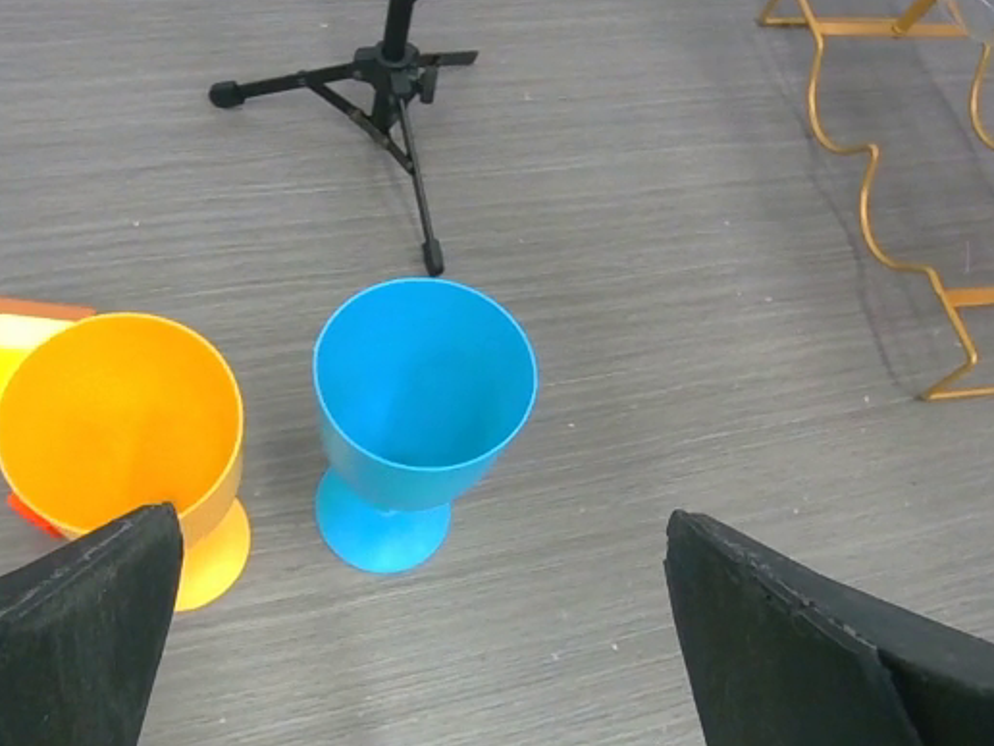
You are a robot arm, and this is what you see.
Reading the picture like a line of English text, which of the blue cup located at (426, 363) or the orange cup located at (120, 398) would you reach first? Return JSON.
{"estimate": "the orange cup"}
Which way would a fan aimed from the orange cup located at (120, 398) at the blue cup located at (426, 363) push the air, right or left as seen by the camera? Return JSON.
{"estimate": "right"}
